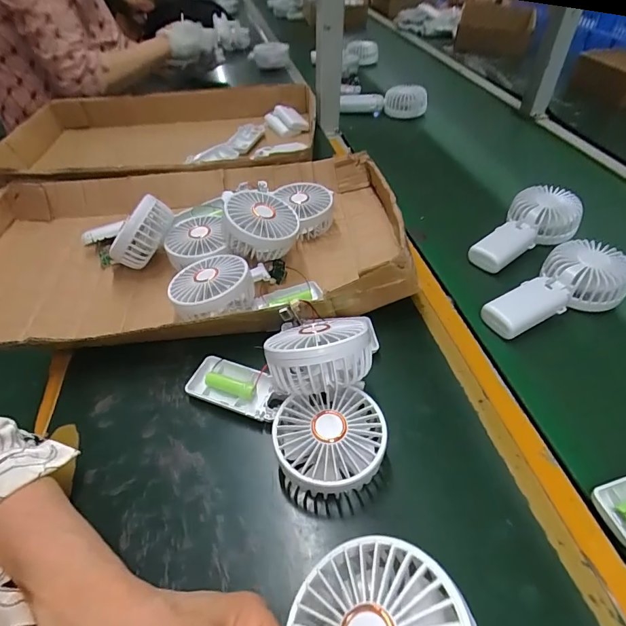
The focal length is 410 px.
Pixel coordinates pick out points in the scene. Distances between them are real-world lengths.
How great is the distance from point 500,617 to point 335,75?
0.83 meters

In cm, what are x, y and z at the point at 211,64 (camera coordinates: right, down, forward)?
(-22.8, -55.9, 92.9)

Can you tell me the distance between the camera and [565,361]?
1.346 ft

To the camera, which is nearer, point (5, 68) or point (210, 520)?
point (210, 520)

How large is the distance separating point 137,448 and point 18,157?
25.75 inches

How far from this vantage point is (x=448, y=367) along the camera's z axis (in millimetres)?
401

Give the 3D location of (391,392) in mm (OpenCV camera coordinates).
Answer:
(74, 74, 389)

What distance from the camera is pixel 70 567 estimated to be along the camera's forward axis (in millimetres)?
229

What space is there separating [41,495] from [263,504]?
0.15m

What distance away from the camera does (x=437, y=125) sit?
1.08 metres

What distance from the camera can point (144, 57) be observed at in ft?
3.19

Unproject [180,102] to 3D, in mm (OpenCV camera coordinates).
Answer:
(-251, -398, 783)

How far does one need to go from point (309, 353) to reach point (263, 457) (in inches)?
4.40

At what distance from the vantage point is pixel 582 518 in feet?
1.00

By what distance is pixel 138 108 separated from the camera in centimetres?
80.5

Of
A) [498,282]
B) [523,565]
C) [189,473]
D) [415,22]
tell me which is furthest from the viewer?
[415,22]

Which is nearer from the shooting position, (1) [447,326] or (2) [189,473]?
(2) [189,473]

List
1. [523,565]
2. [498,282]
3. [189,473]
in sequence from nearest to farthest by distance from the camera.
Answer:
[523,565]
[189,473]
[498,282]

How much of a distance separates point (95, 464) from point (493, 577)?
0.32 metres

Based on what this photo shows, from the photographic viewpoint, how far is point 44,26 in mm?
774

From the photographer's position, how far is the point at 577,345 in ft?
1.39

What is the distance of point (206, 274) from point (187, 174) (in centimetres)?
26.1

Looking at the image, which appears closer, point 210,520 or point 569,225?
point 210,520
